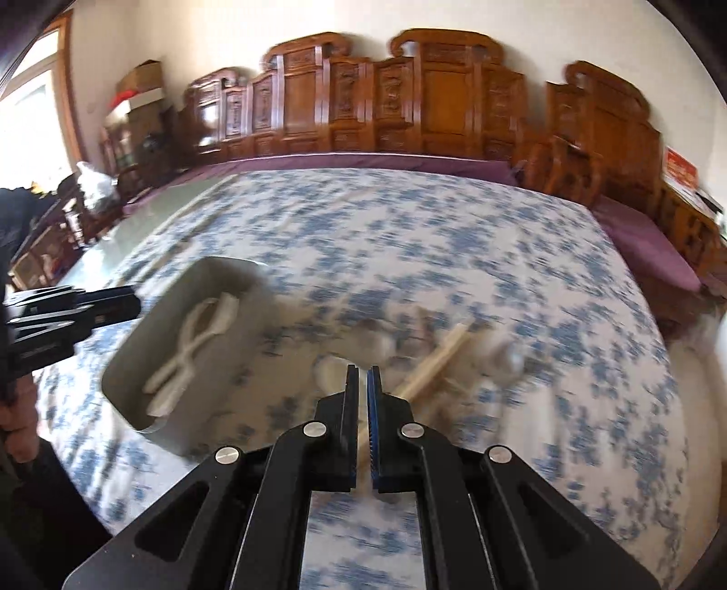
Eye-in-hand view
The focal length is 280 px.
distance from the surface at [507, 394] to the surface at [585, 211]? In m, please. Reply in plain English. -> I get 0.563 meters.
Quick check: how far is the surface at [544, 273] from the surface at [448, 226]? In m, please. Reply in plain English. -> Somewhere around 0.166 meters.
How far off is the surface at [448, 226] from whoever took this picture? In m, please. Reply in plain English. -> Depth: 0.412 meters.
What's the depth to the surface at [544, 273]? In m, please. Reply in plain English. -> Roughly 0.323 meters.
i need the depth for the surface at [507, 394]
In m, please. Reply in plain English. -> About 0.214 meters.
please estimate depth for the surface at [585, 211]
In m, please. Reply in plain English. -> 0.473 meters from the camera.
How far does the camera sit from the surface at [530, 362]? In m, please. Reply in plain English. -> The surface at [530, 362] sits about 0.233 meters away.
